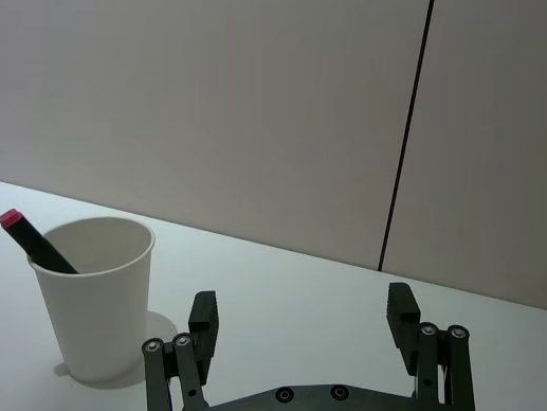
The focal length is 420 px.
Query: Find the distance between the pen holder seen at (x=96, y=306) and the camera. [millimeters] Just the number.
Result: 292
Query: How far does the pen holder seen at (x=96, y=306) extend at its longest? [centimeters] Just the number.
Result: 12.8
